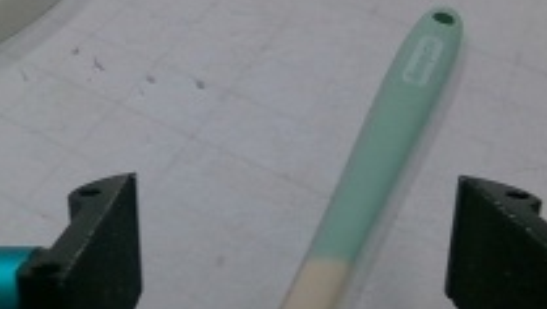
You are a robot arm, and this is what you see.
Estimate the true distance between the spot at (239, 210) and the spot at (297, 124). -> about 1.3 inches
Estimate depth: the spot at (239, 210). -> about 5.4 inches
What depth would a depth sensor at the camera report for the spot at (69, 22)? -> about 6.9 inches
